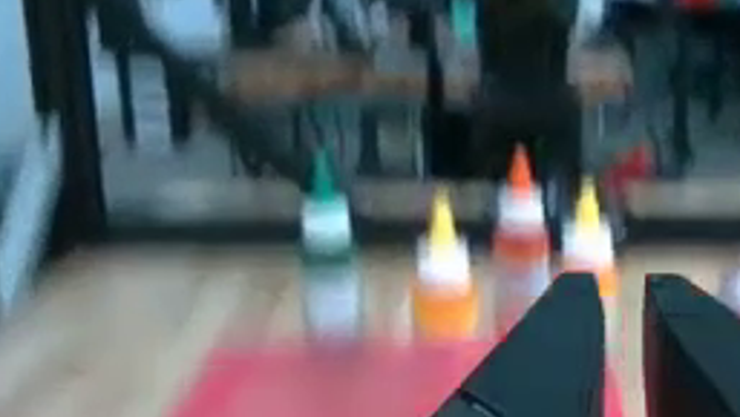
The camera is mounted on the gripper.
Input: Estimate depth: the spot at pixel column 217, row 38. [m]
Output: 2.157 m
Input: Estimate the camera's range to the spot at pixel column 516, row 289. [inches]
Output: 23.0 in
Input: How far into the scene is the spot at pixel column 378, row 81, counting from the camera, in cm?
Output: 178.1 cm
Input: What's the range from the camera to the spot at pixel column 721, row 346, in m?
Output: 0.082 m
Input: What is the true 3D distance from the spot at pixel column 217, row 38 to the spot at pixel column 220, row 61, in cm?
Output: 25.1 cm
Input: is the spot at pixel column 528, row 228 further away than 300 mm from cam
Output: Yes
